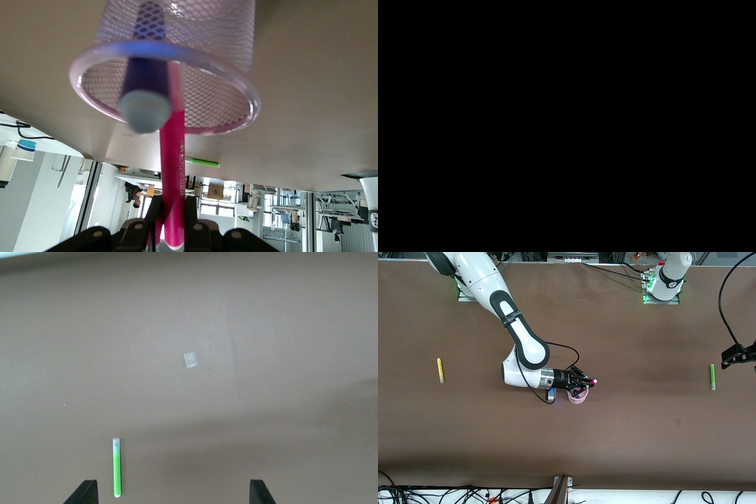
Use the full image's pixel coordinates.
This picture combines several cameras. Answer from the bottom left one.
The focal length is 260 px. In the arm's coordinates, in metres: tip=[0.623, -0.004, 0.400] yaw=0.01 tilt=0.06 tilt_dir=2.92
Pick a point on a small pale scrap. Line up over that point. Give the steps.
Small pale scrap: pixel (190, 360)
Spot straight below the gripper: (197, 402)
Error right in the image ≈ -0.014 m
Error up in the image ≈ 0.093 m
Image right, in the arm's axes = (cos(yaw), sin(yaw)) = (cos(0.01), sin(0.01)) = (1.000, 0.010)
Image up, in the arm's axes = (-sin(yaw), cos(yaw)) = (-0.010, 1.000)
Move = error right × image right + error up × image up = -0.014 × (1.000, 0.010) + 0.093 × (-0.010, 1.000) = (-0.015, 0.093) m
Target = tip + move = (0.623, -0.004) + (-0.015, 0.093) = (0.608, 0.089) m
Distance to move = √((-0.015)² + 0.093²) = 0.094 m
Already lined up (within 0.02 m)? 0.094 ≥ 0.02, so no
